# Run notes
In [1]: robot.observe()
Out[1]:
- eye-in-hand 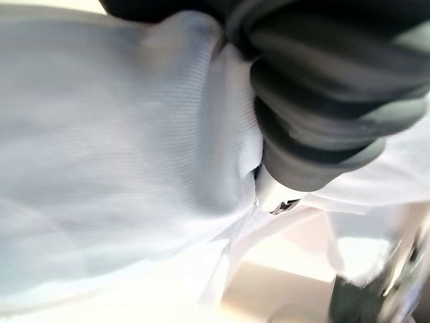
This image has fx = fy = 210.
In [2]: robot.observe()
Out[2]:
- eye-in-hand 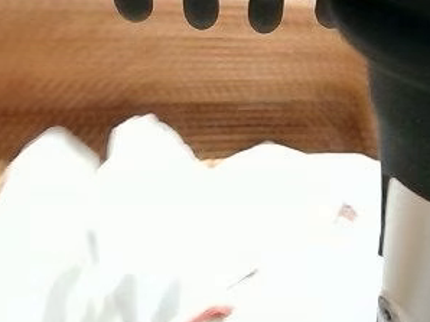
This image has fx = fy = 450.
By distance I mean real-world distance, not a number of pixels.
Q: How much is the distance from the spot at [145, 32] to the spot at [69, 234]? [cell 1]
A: Close to 3.0 inches.
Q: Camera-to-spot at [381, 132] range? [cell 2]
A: Roughly 2.7 inches from the viewpoint.
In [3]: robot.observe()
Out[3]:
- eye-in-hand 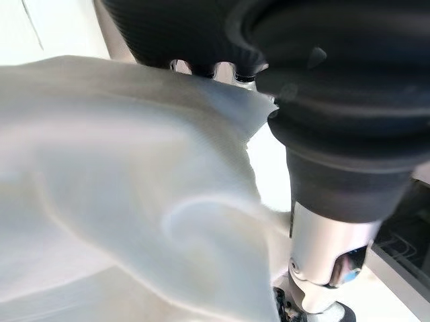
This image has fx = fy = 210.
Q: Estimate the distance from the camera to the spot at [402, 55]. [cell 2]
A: Around 2.1 inches.
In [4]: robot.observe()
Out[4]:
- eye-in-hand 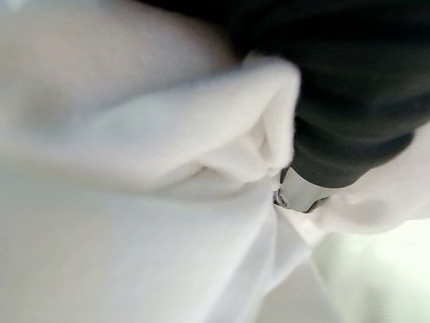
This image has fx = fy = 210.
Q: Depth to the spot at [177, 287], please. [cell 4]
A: Roughly 3.3 inches from the viewpoint.
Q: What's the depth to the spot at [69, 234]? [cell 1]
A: Estimated at 3.2 inches.
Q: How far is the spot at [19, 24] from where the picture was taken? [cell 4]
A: Estimated at 2.8 inches.
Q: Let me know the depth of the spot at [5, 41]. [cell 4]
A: Estimated at 2.9 inches.
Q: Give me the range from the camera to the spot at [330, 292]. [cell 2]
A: Close to 8.6 inches.
